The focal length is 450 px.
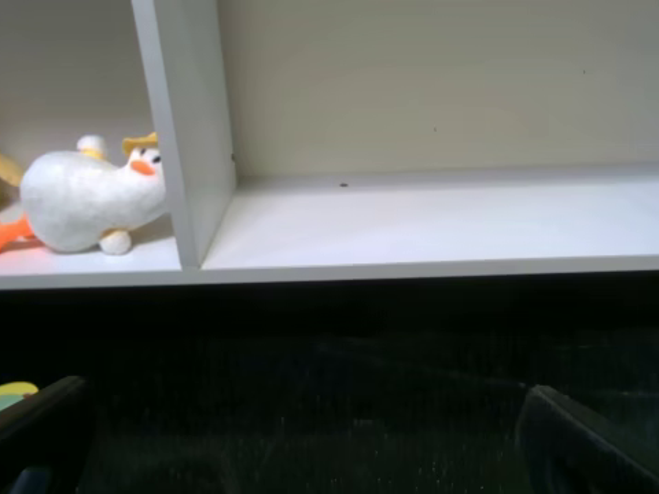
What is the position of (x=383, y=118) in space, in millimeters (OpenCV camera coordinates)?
(54, -130, 461)

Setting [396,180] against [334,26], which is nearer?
[334,26]

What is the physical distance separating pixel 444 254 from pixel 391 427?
12.4 cm

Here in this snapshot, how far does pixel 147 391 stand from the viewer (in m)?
0.33

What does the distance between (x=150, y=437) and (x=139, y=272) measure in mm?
113

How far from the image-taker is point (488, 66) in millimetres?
442

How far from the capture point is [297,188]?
1.486ft

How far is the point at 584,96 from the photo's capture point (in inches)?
17.96

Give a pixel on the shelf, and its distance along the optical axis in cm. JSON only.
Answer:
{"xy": [459, 220], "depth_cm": 37.5}

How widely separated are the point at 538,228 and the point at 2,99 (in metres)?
0.50

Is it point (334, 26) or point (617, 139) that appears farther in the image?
point (617, 139)

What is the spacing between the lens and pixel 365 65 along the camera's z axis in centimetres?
43.7

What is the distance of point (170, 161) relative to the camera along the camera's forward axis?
0.28 meters

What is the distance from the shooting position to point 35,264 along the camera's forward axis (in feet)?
1.04

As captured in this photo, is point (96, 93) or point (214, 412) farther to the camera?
point (96, 93)

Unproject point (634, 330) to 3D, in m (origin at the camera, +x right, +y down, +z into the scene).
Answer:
(0.249, 0.068, 0.377)

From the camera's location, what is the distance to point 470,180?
453 millimetres
